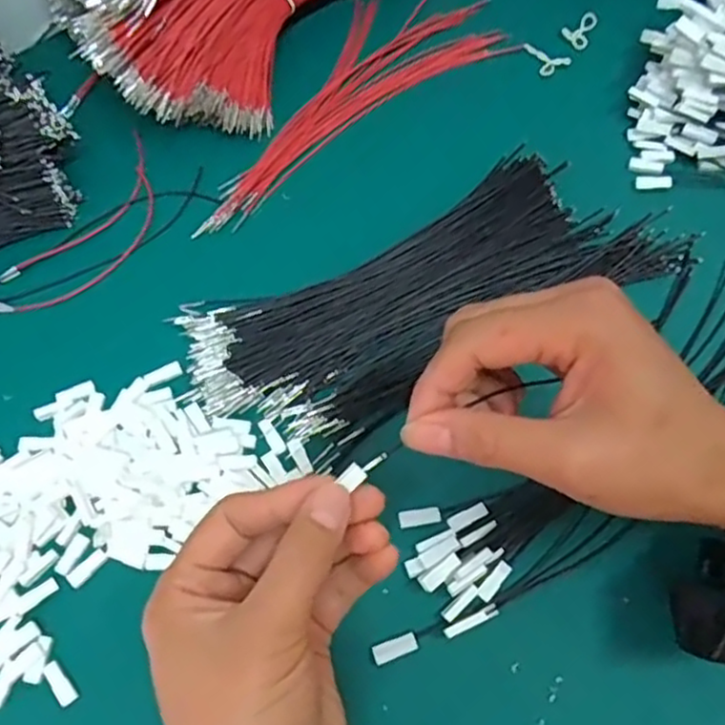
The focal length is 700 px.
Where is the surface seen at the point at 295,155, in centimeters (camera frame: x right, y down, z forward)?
(-4.1, -12.6, 42.3)

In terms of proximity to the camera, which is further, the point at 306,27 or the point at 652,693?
the point at 306,27

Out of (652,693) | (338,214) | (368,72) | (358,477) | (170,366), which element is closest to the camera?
(358,477)

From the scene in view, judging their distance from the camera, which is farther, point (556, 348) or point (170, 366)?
point (170, 366)

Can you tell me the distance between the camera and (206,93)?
41.8 cm

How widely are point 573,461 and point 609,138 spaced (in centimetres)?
27.3

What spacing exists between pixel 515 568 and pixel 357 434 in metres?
0.098

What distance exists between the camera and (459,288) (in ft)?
1.251

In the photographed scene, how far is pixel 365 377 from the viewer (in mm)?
363

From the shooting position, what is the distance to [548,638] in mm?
309

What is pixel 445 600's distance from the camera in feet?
1.029

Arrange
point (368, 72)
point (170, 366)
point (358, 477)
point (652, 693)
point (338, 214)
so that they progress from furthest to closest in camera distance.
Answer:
point (368, 72), point (338, 214), point (170, 366), point (652, 693), point (358, 477)

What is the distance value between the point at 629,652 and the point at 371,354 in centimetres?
18.4

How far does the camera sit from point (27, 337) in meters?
0.387

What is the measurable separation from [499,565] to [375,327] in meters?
0.135

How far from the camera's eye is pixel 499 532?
326 mm

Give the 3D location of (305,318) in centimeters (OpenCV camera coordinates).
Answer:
(-3.0, -2.3, 36.9)

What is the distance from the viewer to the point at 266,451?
0.348 meters

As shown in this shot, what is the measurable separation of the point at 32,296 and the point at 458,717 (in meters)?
0.314

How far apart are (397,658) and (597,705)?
3.56 inches

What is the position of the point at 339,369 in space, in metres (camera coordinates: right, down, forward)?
(-0.012, 0.004, 0.363)

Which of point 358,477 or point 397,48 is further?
point 397,48

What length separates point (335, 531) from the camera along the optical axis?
0.239 metres
